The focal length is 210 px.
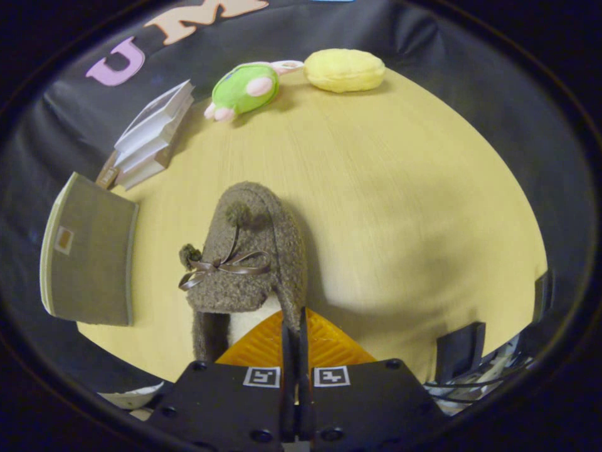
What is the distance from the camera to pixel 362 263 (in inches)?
8.14

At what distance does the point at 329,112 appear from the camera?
1.000 ft

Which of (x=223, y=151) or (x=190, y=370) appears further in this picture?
(x=223, y=151)

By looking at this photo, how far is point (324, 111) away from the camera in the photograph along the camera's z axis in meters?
0.308

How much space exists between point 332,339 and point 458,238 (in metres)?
0.199

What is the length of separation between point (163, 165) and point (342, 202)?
37.8 centimetres

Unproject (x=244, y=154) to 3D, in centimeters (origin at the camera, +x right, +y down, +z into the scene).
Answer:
(-9.1, -13.6, 31.0)

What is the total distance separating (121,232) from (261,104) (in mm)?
397

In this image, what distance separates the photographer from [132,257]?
29.4cm

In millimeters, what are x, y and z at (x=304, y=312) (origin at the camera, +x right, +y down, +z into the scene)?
(3, 66, 126)

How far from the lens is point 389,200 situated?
0.226 meters

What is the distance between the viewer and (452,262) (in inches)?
7.15

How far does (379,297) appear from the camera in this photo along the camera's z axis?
0.619ft

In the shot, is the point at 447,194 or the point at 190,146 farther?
the point at 190,146

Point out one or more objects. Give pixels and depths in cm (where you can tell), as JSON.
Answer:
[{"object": "yellow plush toy", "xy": [344, 70]}, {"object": "green plush toy", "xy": [242, 88], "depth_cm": 26.9}, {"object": "grey-brown storage box", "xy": [89, 254]}, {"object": "wooden table", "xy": [406, 207], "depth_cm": 21.8}, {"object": "brown fuzzy shoe", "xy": [246, 252]}]

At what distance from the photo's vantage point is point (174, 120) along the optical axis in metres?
0.330

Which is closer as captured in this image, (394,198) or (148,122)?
(394,198)

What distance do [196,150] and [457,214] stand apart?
457 millimetres
